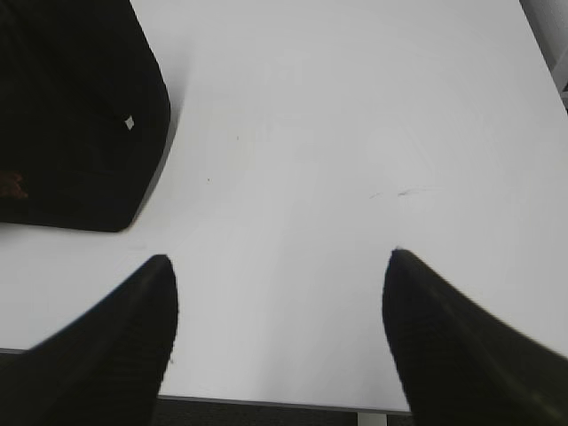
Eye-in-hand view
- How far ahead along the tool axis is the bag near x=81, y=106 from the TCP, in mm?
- 222 millimetres
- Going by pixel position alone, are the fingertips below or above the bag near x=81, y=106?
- below
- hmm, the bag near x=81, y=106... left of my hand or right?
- left
